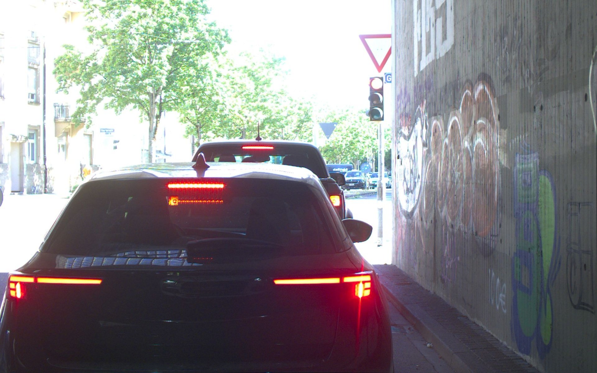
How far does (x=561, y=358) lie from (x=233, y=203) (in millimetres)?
3185

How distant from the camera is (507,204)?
28.3 feet

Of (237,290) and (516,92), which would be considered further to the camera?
(516,92)

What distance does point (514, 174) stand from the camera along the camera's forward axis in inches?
329

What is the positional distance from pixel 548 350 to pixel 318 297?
3.44m

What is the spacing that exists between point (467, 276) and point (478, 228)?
678 mm

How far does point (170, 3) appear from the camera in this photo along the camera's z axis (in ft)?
177

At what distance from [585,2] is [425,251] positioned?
23.3 feet

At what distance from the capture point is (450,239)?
1146 centimetres

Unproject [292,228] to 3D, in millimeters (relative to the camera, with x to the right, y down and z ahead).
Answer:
(-19, 194, 4524)

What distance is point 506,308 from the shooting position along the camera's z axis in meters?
8.65

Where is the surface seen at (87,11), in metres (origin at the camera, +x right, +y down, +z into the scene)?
(-12.58, -10.23, 64.05)

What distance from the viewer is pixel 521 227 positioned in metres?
8.17

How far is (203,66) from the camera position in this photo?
56.9 meters

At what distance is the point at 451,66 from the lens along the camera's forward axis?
1133cm

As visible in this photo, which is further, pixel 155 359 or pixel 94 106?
pixel 94 106

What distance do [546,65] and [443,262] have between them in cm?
489

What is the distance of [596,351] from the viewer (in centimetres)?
622

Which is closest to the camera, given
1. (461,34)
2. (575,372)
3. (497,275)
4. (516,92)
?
(575,372)

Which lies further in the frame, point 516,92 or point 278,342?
point 516,92

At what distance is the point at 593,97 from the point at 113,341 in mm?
3362

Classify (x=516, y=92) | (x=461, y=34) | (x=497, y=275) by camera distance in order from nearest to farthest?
(x=516, y=92) → (x=497, y=275) → (x=461, y=34)

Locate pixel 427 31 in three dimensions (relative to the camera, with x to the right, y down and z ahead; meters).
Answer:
(1.62, -1.86, 13.15)
